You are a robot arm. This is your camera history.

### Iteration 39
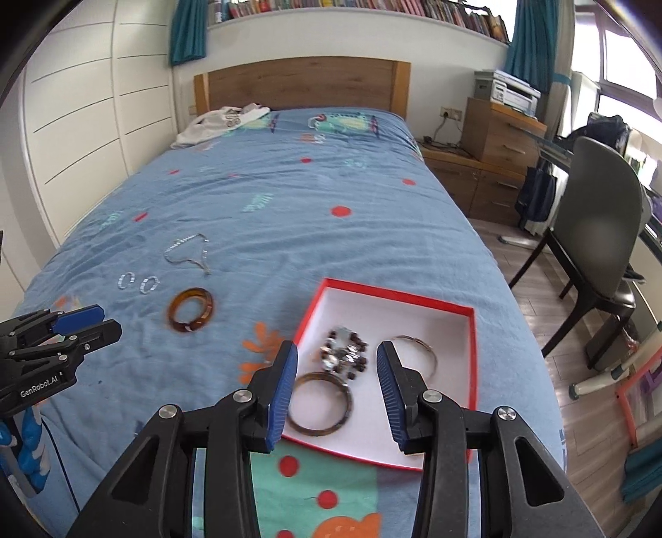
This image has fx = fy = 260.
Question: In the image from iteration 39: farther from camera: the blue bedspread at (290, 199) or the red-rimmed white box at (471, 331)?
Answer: blue bedspread

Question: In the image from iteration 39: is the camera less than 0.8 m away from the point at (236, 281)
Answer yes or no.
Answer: Yes.


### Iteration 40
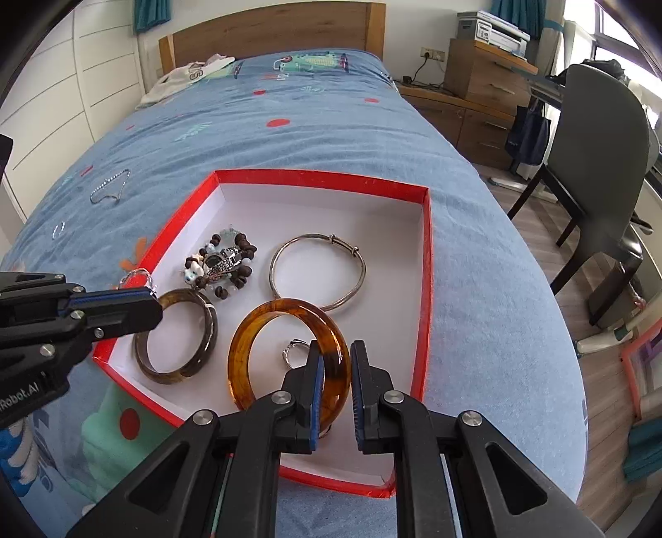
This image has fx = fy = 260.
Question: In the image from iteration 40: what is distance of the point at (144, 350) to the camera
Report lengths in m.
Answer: 0.146


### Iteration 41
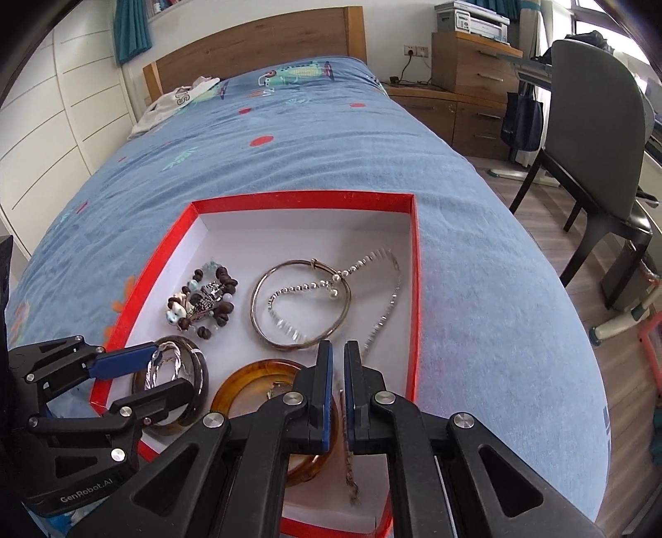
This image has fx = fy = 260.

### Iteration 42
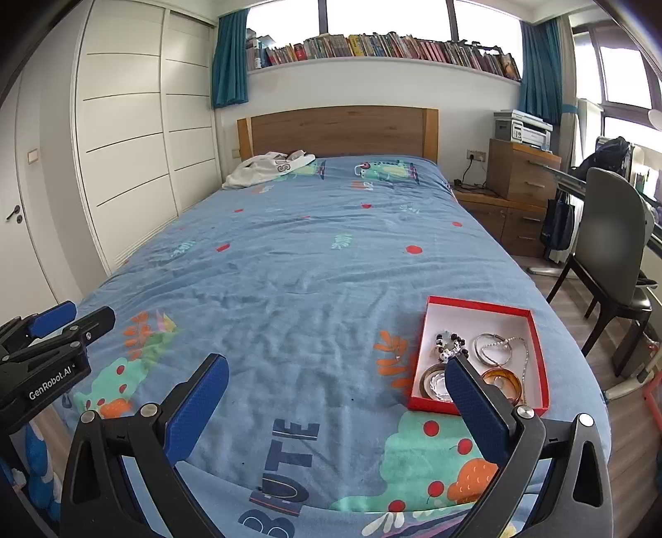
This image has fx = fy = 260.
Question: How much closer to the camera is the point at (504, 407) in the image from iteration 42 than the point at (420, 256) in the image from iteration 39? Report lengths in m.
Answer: 0.361

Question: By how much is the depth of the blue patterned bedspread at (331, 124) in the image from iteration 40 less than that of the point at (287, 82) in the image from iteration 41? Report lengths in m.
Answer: 0.540

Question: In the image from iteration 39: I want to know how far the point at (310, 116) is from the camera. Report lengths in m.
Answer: 1.202

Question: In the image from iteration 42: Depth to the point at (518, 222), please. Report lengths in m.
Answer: 1.480

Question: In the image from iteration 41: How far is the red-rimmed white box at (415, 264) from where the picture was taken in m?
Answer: 0.136

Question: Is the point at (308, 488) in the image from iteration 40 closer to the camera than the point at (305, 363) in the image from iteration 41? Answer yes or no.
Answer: Yes.

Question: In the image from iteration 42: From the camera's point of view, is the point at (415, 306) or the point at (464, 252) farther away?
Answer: point at (464, 252)

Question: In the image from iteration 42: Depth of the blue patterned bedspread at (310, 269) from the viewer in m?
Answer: 0.585

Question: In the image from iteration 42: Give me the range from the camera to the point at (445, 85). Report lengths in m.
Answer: 1.363

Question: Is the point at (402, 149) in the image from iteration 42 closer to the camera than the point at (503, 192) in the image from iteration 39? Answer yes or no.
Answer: No.

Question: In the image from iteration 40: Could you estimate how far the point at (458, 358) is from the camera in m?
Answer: 0.144

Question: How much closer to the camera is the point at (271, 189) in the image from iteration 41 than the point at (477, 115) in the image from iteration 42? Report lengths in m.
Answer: 1.176

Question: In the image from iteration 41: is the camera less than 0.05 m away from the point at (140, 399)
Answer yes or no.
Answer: No.

